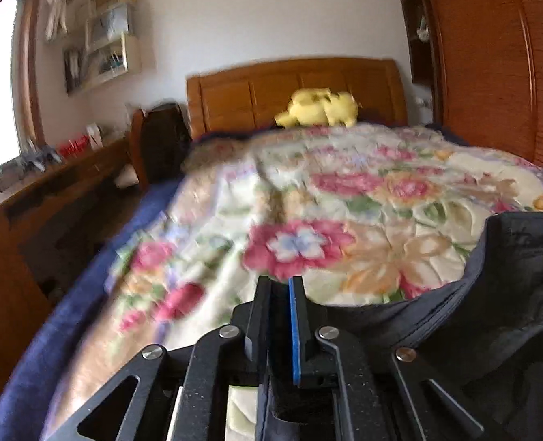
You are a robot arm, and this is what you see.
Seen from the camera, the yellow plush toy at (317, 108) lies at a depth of 1.21 metres.
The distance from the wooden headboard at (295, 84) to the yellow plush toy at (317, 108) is 0.32 metres.
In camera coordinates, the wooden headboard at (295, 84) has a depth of 1.38 metres.
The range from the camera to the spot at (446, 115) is 1.10 metres.
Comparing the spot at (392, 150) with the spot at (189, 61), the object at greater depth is the spot at (189, 61).
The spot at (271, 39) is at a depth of 1.31 metres.
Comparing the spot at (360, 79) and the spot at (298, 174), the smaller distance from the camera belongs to the spot at (298, 174).
